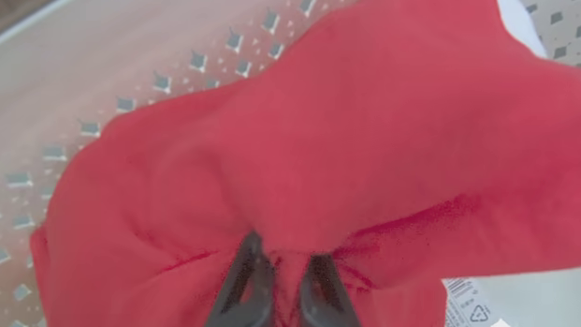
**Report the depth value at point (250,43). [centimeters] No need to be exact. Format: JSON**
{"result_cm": 18}

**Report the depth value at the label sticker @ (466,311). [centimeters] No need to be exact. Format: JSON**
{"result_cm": 21}

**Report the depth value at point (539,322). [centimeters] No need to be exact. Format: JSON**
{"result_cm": 21}

